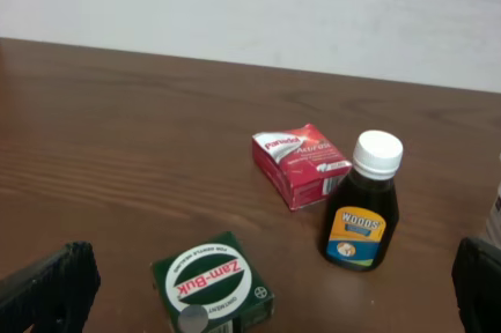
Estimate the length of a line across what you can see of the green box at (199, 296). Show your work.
Real size ≈ 6.1 cm
Edge pixels: (167, 310), (256, 272)
Size in pixels = √((256 - 167)² + (310 - 272)²) = 97 px
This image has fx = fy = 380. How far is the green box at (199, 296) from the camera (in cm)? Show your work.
Distance = focal length × real size / size in pixels = 380 × 6.1 / 97 = 23.9 cm
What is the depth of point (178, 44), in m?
0.618
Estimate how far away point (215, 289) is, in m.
0.241
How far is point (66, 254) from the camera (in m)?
0.083
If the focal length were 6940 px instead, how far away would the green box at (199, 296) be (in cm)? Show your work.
Distance = focal length × real size / size in pixels = 6940 × 6.1 / 97 = 436.4 cm
